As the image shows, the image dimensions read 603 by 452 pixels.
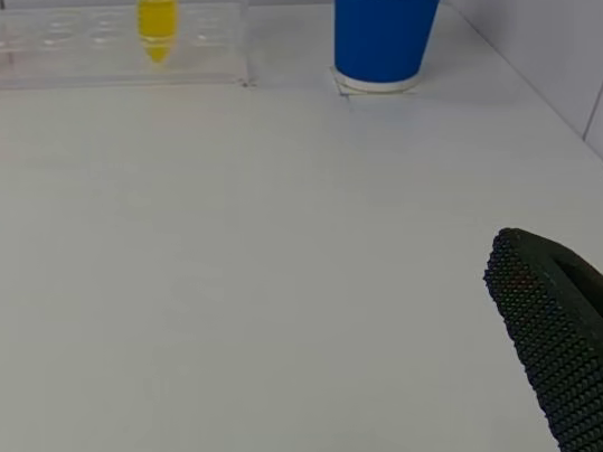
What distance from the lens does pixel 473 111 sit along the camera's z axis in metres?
0.517

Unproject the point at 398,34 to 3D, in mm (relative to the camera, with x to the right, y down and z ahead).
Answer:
(59, -123, 505)

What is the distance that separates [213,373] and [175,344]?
24 millimetres

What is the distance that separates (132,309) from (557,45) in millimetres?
344

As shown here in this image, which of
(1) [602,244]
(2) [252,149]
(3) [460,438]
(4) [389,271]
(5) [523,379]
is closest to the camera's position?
(3) [460,438]

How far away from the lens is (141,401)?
0.904ft

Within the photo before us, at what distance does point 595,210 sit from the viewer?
1.379ft

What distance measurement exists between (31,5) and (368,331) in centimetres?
49.5

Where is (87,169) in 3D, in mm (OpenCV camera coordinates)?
(-127, -34, 420)

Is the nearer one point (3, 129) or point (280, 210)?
point (280, 210)

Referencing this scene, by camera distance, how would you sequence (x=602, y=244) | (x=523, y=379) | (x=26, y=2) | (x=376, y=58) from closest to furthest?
(x=523, y=379) < (x=602, y=244) < (x=376, y=58) < (x=26, y=2)

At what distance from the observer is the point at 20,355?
11.35 inches

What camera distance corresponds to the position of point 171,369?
291mm

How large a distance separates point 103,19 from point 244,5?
124 millimetres

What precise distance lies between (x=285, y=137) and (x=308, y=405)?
0.223m

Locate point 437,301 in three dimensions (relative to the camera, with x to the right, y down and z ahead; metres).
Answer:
(0.059, 0.035, 0.344)

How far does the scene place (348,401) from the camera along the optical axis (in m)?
0.288

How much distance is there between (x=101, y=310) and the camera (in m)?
0.317

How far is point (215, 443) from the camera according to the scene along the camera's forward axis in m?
0.262

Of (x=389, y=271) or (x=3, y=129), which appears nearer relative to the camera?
(x=389, y=271)

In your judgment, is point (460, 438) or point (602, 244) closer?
point (460, 438)

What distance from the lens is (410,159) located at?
1.493 ft

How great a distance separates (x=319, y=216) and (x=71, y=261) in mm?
133
